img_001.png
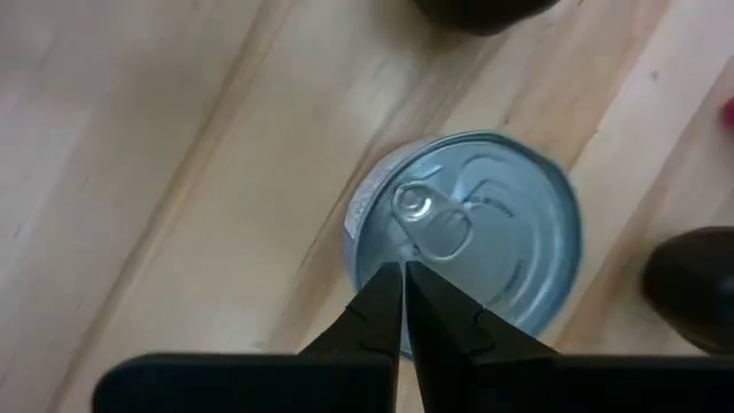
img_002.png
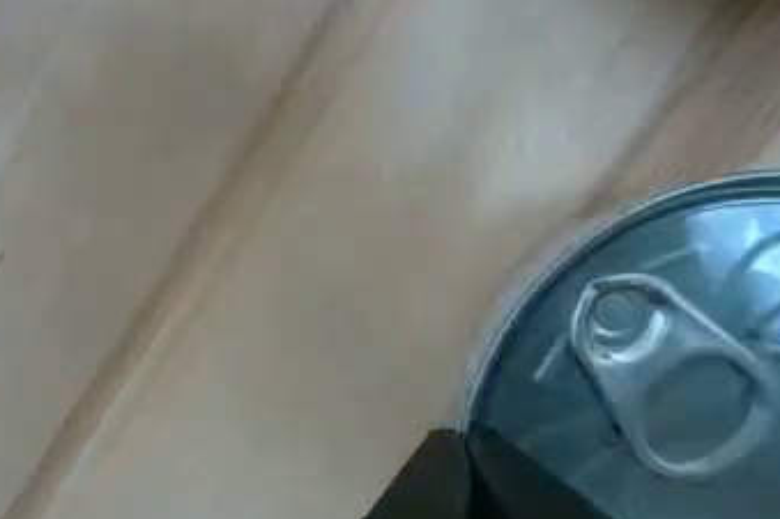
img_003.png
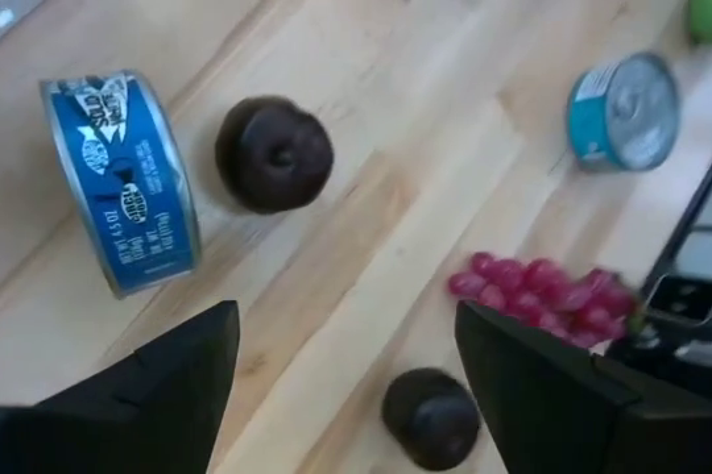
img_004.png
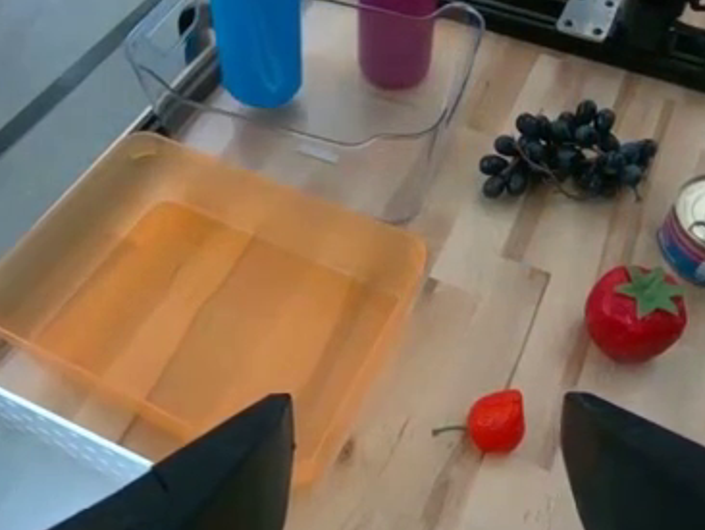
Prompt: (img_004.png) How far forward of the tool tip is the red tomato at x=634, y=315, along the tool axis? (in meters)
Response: 0.287

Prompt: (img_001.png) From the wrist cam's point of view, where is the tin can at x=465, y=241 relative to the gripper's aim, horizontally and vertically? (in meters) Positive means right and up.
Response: (0.023, 0.000)

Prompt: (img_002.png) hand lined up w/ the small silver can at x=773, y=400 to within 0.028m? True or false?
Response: False

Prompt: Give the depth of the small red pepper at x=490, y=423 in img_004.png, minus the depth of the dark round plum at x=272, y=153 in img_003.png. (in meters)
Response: 0.210

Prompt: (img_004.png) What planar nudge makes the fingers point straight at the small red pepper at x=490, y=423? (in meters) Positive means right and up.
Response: (0.062, -0.149)

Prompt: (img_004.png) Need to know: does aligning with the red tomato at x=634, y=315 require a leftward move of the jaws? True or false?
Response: False

